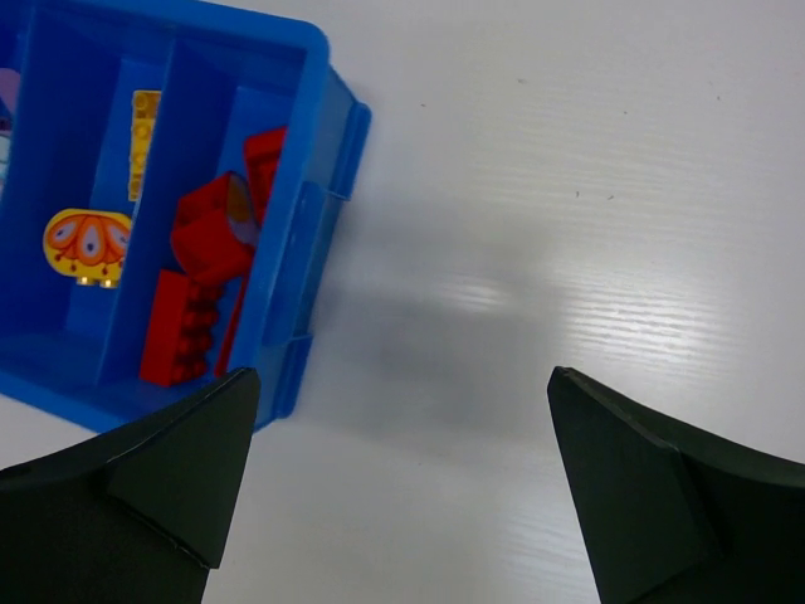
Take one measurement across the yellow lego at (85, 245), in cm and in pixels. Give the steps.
Real size ≈ 4.2 cm
Edge pixels: (81, 283), (89, 211)
Size in the image = √((89 - 81)² + (283 - 211)²) = 72 px
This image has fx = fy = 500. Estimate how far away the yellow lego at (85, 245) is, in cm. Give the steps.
Distance = focal length × real size / size in the image = 500 × 4.2 / 72 = 29.2 cm
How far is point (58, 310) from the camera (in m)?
0.311
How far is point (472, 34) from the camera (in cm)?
26.9
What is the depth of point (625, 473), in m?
0.099
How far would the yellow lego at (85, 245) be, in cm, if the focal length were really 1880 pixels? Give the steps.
Distance = focal length × real size / size in the image = 1880 × 4.2 / 72 = 109.7 cm
